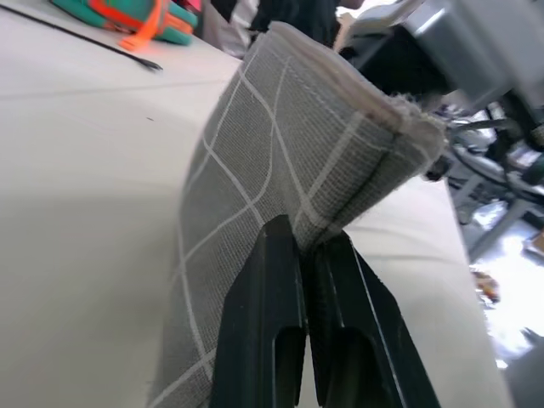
Range to the grey plaid pouch at x=281, y=162?
Answer: About 9.2 centimetres
Determine whether the surface at x=386, y=302 is positioned at a distance of less than 4.3 centimetres from the camera. True or false?
Answer: False
The surface at x=268, y=235 — depth?
Answer: About 7.2 centimetres
Compute the depth of the surface at x=357, y=85 in camera coordinates.
Answer: About 7.0 centimetres
How far is the surface at x=277, y=210 from me, looking through this camera?
Answer: About 9.5 centimetres
